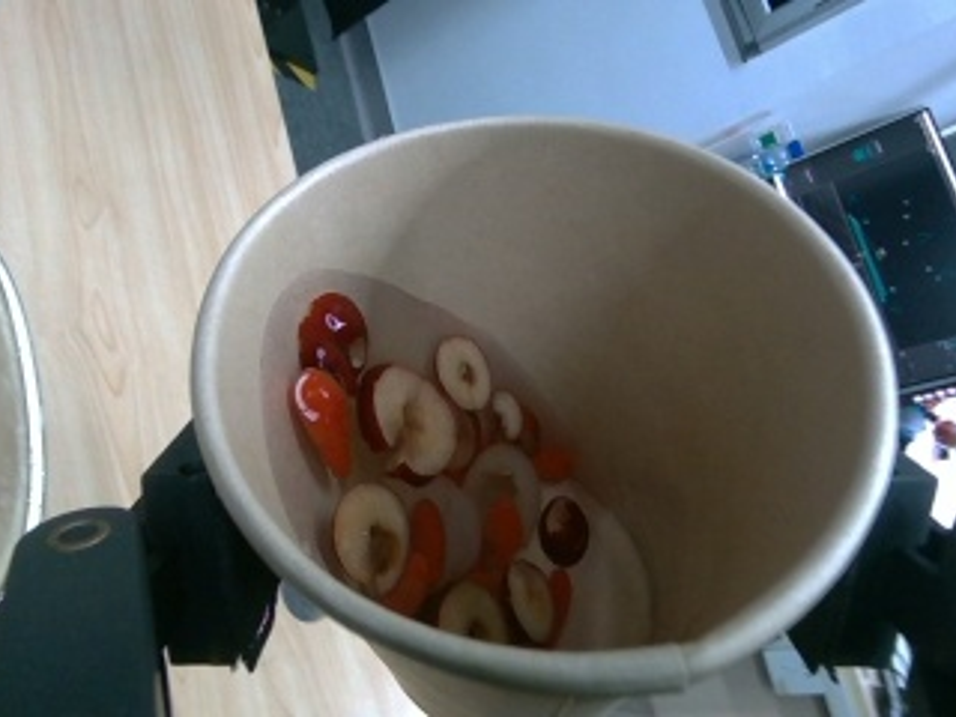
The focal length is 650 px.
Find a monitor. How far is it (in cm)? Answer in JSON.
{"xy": [876, 186], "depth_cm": 153.1}
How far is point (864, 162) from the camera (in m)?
1.541
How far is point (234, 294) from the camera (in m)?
0.077
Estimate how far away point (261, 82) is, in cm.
53.8
